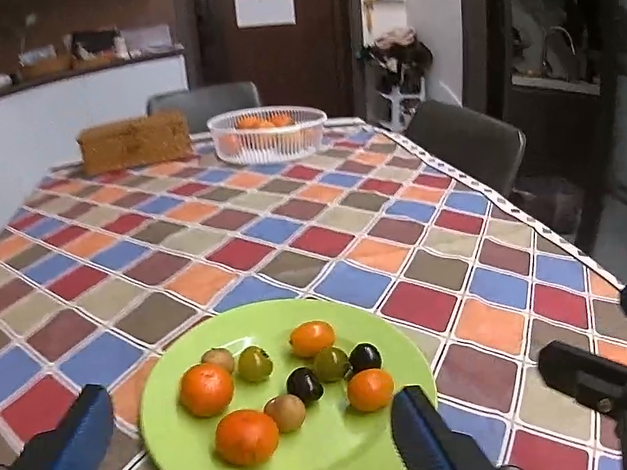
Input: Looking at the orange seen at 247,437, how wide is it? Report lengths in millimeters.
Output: Around 41 mm across.
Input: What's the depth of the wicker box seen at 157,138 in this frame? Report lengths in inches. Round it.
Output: 36 in from the camera.
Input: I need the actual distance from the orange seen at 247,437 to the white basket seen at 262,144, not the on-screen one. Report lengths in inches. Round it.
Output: Close to 27 in.
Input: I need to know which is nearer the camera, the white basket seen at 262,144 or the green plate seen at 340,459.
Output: The green plate, it seems.
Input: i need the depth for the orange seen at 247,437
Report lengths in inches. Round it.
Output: Somewhere near 10 in.
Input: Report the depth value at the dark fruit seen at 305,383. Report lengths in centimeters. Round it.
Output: About 30 cm.
